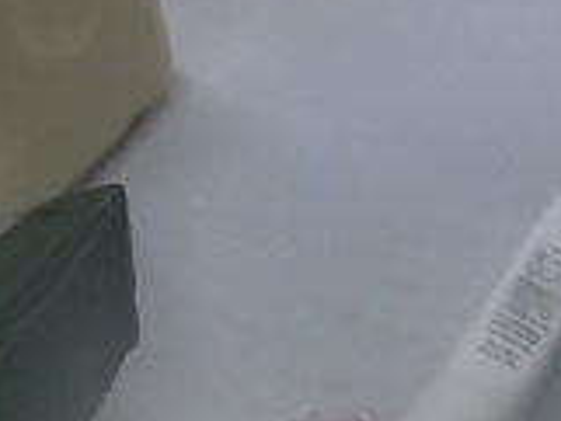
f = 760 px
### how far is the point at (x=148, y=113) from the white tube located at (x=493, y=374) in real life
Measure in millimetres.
141 mm.

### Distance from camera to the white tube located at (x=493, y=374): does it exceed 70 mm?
Yes.

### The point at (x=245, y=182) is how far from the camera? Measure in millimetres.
225 mm.

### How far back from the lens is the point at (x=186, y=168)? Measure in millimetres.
231 mm.

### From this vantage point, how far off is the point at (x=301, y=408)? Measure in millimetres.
182 mm.

